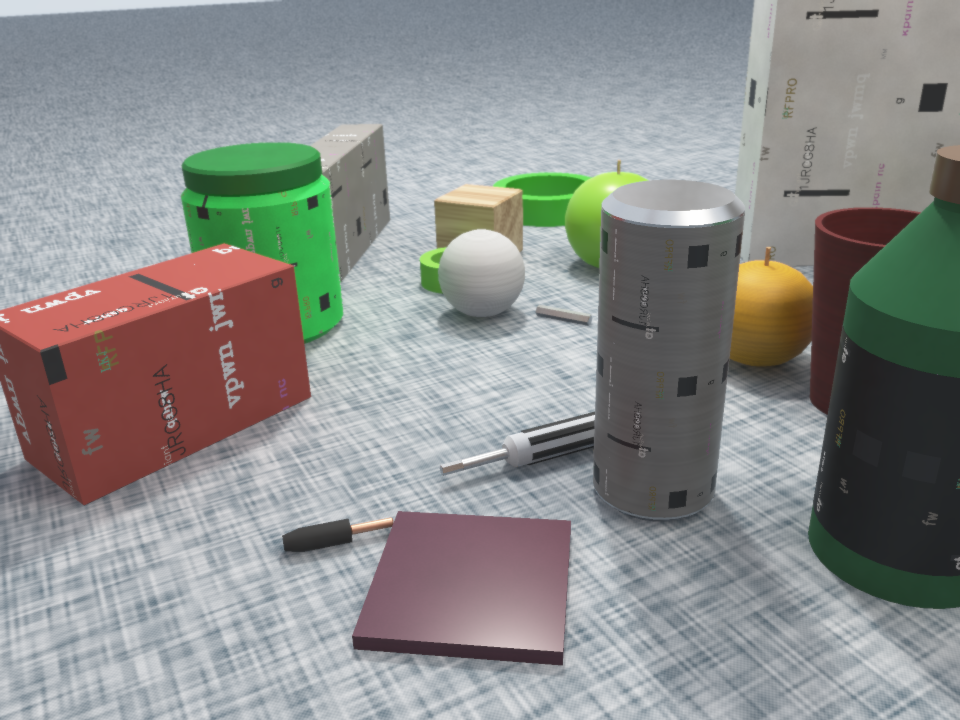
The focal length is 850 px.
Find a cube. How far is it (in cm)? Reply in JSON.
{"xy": [479, 213], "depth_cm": 62.7}
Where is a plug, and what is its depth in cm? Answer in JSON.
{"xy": [329, 534], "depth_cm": 34.4}
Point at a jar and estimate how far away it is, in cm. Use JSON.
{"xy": [270, 217], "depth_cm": 48.6}
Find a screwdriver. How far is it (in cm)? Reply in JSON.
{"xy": [535, 444], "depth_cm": 39.2}
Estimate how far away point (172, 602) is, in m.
0.32
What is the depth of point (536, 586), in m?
0.32
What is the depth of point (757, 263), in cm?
47.1
